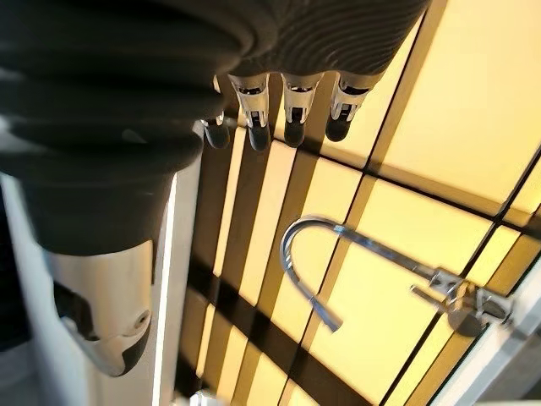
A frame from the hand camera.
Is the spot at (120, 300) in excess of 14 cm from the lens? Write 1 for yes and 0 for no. 0
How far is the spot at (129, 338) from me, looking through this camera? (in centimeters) About 8.6 cm
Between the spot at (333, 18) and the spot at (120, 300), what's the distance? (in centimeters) About 9.0 cm
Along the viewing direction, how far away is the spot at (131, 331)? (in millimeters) About 85 mm
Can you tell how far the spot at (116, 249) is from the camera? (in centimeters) About 6.6 cm
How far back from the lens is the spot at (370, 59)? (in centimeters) About 7.5 cm
